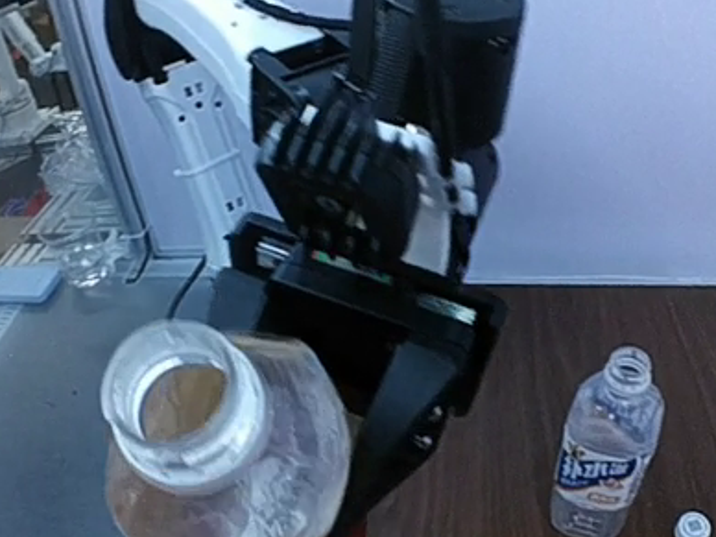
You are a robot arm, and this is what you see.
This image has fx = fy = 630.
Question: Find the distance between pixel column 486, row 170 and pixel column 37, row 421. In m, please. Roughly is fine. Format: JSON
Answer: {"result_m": 0.59}

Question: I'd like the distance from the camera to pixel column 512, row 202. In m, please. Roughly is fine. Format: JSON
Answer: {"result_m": 0.72}

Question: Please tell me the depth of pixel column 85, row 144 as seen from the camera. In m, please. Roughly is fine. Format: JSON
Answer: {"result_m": 1.04}

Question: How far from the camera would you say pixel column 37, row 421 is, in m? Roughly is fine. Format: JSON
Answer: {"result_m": 0.63}

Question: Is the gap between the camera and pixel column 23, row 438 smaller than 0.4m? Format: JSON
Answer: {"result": false}

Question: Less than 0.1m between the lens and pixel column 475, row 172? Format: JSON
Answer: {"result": false}

